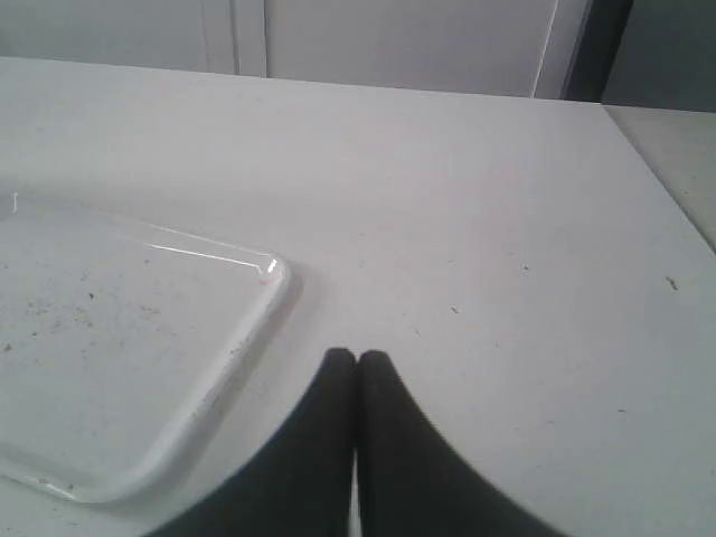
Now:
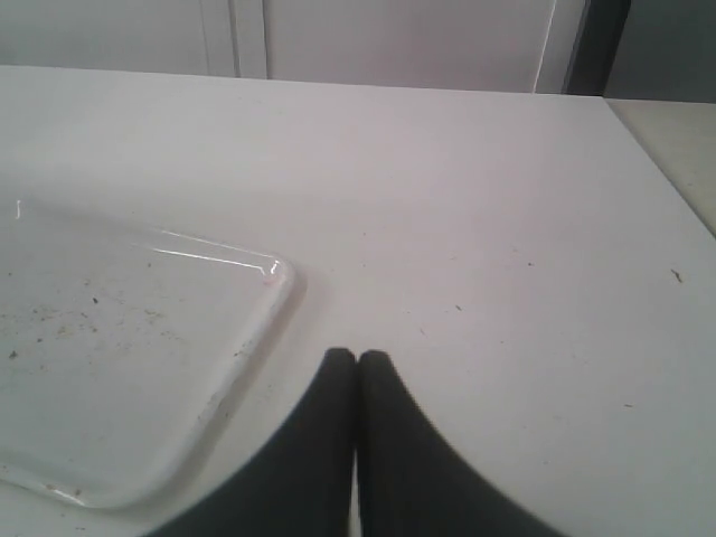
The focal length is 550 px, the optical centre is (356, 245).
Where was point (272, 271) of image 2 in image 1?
[269, 270]
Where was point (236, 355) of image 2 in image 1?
[232, 352]
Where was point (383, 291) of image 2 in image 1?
[379, 292]
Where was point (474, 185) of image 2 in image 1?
[472, 188]
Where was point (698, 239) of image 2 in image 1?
[693, 247]
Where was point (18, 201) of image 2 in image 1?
[15, 194]
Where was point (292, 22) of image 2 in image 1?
[293, 21]
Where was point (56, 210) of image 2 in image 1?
[53, 204]
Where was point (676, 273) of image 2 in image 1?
[671, 281]
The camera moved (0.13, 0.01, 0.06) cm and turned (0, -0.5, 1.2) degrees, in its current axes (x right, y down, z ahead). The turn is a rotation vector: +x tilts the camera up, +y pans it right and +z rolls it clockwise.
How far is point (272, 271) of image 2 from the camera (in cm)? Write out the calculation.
In image 1: (269, 270)
Lens distortion: small
Corrected for the turn = (269, 270) rotated by (0, 0.5, -1.2) degrees = (274, 272)
Shift in x = 274 - 272 = 2 px, too small to triangulate
Depth by eye ~ 38.9 cm
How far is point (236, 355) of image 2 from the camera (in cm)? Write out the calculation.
In image 1: (232, 352)
Lens distortion: small
Corrected for the turn = (232, 352) rotated by (0, 0.5, -1.2) degrees = (239, 354)
Shift in x = 239 - 236 = 3 px, too small to triangulate
Depth by eye ~ 32.7 cm
